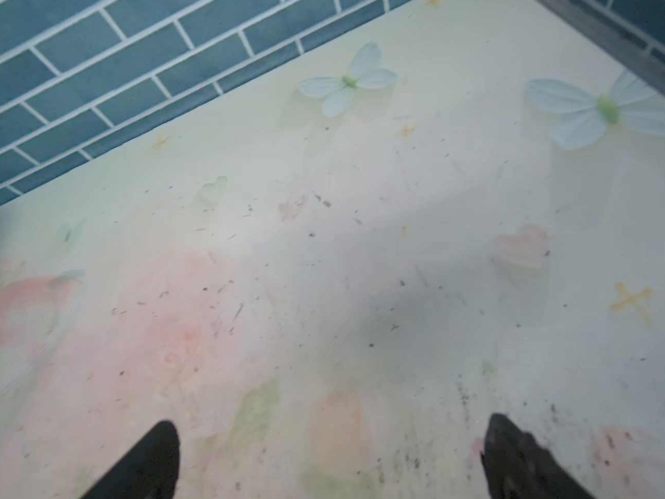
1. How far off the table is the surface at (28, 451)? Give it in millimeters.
0 millimetres
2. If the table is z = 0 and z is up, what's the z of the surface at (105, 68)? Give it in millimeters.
76 millimetres
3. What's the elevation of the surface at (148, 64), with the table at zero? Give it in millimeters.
58 millimetres
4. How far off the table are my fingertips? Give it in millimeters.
152 millimetres
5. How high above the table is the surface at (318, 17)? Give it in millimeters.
17 millimetres
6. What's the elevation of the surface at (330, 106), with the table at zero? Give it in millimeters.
0 millimetres
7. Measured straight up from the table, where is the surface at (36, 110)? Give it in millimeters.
70 millimetres
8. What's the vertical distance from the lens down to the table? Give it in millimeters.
254 millimetres
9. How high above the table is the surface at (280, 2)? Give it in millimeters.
53 millimetres
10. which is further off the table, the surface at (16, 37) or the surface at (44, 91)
the surface at (16, 37)
